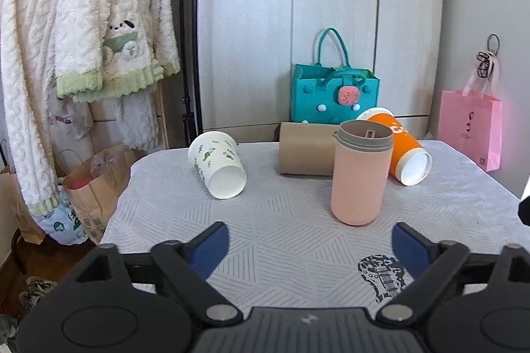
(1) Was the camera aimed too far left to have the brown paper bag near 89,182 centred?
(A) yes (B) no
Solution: B
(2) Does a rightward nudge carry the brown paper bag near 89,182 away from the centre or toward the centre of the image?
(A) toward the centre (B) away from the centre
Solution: A
